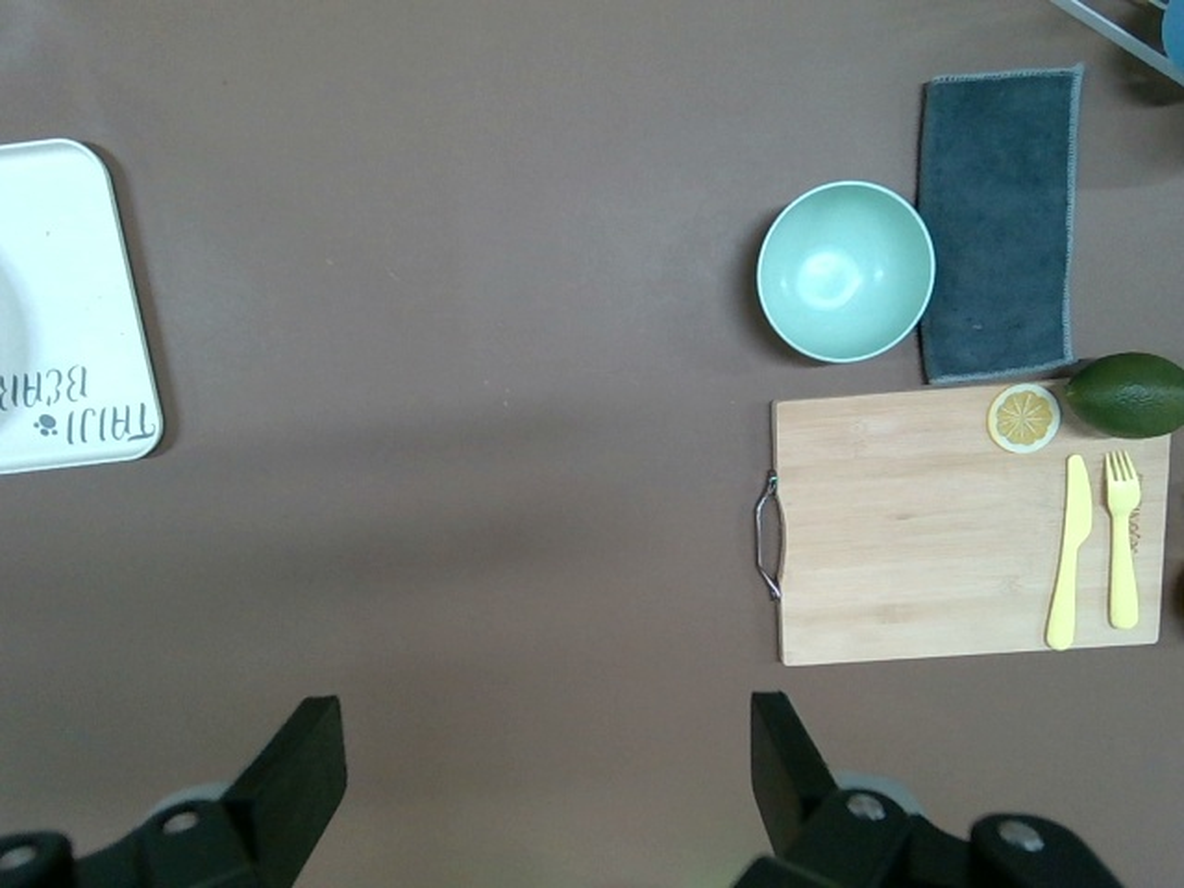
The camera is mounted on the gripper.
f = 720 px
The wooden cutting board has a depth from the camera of 0.61 meters.
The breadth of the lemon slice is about 0.06 meters.
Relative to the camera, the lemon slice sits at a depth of 0.58 meters.
